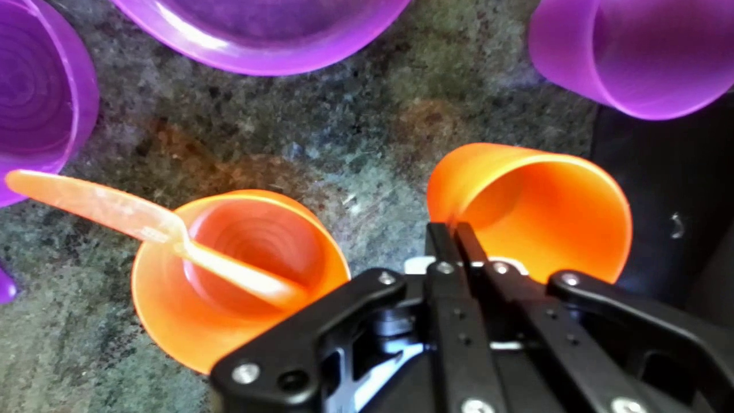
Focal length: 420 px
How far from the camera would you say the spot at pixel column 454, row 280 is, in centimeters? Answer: 12.1 cm
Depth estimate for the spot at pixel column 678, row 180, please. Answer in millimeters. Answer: 285 mm
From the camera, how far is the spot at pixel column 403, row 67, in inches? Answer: 9.7 in
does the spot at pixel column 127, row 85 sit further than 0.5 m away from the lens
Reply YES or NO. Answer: NO
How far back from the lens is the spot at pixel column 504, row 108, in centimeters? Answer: 26.1 cm
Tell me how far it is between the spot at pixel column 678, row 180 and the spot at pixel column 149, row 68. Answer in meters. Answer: 0.341 m
